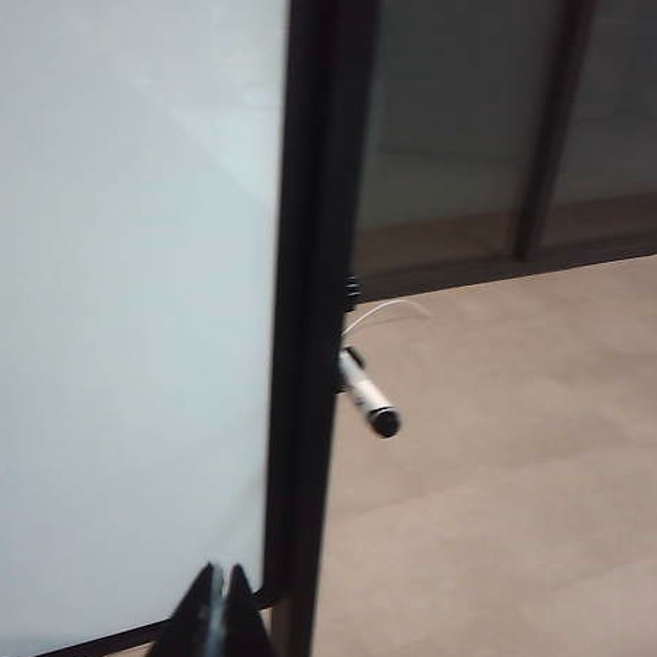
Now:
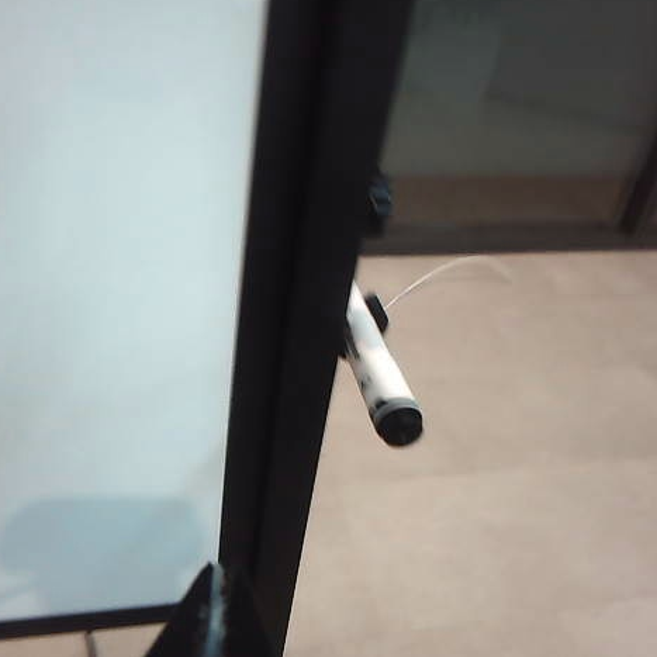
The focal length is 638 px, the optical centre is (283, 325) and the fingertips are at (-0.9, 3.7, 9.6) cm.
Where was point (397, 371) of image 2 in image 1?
[379, 391]
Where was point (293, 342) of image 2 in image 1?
[307, 386]
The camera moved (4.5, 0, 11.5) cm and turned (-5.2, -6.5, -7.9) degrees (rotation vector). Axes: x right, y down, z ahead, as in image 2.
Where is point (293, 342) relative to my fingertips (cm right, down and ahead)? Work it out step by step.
Match in image 1: (307, 386)
Lens distortion: small
Corrected for the turn = (307, 386) rotated by (5.2, 6.5, 7.9) degrees = (375, 336)
Shift in x = 375 - 293 = 82 px
Pixels from centre = 375 - 283 = 92 px
Depth = (focal length · move right - pixels from centre · move ahead) / shift = (638 · 4.5 - 92 · 11.5) / 82 = (2871 - 1058) / 82 = 1813 / 82 = 22.1 cm
Right of the camera = (x - centre x) · depth / focal length = (293 - 283) · 22.1 / 638 = 0.3 cm
Down from the camera = (y - centre y) · depth / focal length = (342 - 325) · 22.1 / 638 = 0.6 cm
From the fingertips = (right, down, depth) - fingertips = (0.3, 0.6, 22.1) - (-0.9, 3.7, 9.6) = (1.2, -3.1, 12.5) cm
Between the fingers? no
